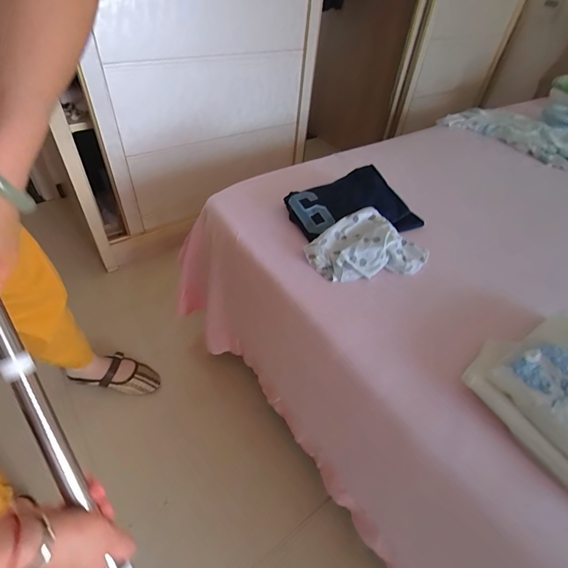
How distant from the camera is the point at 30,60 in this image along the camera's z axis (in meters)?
0.271

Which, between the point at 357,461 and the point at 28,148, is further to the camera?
the point at 357,461

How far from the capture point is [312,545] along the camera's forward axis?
2.512 feet

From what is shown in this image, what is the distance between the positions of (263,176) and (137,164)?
1.491ft

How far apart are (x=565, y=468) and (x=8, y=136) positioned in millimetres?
653

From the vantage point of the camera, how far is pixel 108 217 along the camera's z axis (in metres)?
1.228

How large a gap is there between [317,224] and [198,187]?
0.703m

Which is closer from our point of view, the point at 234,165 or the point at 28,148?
the point at 28,148

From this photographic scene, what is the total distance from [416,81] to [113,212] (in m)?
1.388

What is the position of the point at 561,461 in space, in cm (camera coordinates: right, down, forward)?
(32.8, 21.0, 40.6)

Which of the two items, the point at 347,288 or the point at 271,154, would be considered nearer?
the point at 347,288

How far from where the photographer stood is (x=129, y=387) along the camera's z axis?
902mm

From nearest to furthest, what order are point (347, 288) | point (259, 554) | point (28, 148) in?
point (28, 148) → point (347, 288) → point (259, 554)

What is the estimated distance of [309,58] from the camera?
46.23 inches

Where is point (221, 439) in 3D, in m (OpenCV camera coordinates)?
(-0.183, 0.456, 1.007)

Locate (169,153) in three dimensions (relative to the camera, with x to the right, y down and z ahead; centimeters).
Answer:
(-39.0, -44.4, 116.7)

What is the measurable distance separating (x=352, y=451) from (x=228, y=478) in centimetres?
45.5

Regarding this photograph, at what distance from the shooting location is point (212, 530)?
83.3cm

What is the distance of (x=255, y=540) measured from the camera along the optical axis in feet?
2.660

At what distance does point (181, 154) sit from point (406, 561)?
1.233 m

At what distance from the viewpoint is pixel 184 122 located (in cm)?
111.9

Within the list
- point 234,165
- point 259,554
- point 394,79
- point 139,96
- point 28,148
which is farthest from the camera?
point 394,79

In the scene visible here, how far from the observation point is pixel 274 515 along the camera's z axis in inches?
33.47
